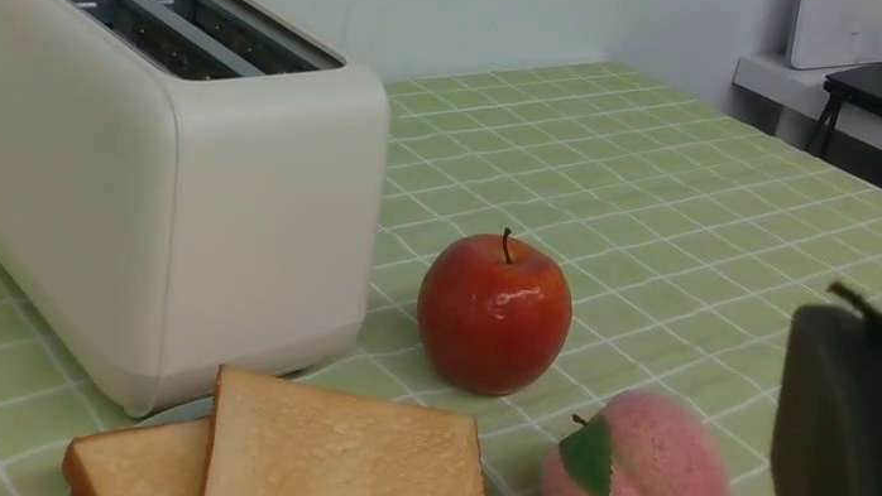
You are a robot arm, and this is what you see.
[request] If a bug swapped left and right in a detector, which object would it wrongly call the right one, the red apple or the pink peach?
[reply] The red apple
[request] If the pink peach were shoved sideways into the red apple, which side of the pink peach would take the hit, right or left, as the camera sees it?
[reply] Left
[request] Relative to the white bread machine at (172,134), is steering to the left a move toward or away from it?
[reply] Toward
